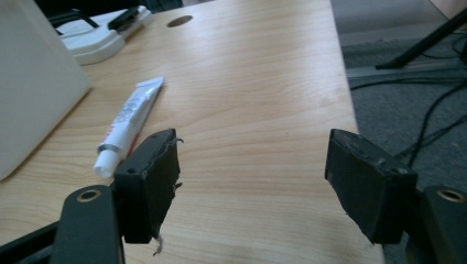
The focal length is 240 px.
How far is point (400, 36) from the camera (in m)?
1.168
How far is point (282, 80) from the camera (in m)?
0.216
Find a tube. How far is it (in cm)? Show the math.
Pixel: (129, 120)
Endpoints: (116, 118), (139, 131)
Apparent span = sqrt((139 - 116)^2 + (131 - 118)^2) = 26 px
Real span ≈ 2.2 cm
Distance from the camera = focal length * real span / apparent span = 240 * 2.2 / 26 = 20.3 cm
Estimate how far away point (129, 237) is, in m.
0.072
